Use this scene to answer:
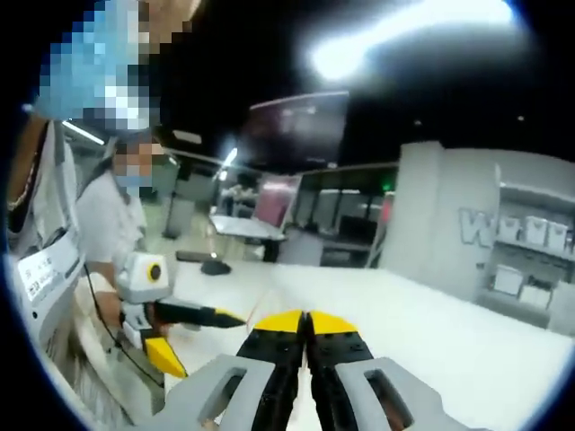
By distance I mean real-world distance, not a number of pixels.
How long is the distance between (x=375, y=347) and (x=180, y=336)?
0.374 m

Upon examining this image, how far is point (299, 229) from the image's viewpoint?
9.541 feet

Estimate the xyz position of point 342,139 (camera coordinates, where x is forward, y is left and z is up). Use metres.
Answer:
(0.646, -0.160, 0.306)

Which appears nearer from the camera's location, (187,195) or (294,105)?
(294,105)

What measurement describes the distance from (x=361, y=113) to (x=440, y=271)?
2792mm

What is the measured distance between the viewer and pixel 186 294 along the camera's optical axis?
0.349 m

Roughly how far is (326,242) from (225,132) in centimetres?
324.6

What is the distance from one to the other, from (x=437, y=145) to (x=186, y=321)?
11.465ft

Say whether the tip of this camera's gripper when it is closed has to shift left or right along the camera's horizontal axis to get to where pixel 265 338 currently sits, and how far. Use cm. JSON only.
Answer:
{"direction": "left", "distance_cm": 2.6}

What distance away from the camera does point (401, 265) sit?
2.600m

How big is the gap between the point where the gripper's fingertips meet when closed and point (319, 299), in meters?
0.446

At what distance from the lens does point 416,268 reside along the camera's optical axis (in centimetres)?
239.4

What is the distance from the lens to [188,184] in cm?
349.4

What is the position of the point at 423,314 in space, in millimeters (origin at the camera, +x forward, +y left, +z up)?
(507, -436, -326)

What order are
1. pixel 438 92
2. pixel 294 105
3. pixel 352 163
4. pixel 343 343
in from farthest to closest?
pixel 352 163 → pixel 438 92 → pixel 294 105 → pixel 343 343

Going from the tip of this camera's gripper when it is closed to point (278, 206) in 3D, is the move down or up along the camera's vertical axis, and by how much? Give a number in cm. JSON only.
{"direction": "up", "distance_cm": 12.0}

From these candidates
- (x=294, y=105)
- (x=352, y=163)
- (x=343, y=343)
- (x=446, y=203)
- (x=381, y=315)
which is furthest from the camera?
(x=352, y=163)

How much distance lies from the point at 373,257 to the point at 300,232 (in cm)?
128.0

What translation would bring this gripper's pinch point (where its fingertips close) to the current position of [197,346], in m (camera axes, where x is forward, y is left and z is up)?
(0.089, 0.170, -0.137)

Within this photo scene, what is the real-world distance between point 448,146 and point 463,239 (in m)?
1.581

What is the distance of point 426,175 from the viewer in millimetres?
2469

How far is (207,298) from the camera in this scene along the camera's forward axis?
372 millimetres

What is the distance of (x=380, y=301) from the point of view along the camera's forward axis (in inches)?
23.69

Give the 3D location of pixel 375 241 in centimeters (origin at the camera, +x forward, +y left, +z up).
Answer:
(295.9, -124.6, -31.2)

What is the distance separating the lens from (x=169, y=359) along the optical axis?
3.89 inches

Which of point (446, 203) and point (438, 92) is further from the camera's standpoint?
point (446, 203)
